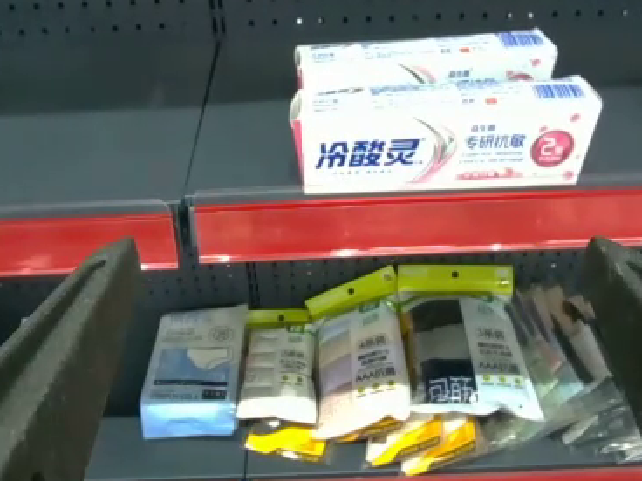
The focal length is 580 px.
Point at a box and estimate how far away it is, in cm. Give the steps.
Location: (464, 135)
Endpoints: (296, 140), (594, 130)
Size in pixels = √((594 − 296)² + (140 − 130)²) = 298 px
True size ≈ 18.2 cm
Depth = focal length × true size / size in pixels = 580 × 18.2 / 298 = 35.4 cm
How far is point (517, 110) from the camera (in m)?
0.34
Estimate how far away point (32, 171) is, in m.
0.41
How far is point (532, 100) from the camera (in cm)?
34.1
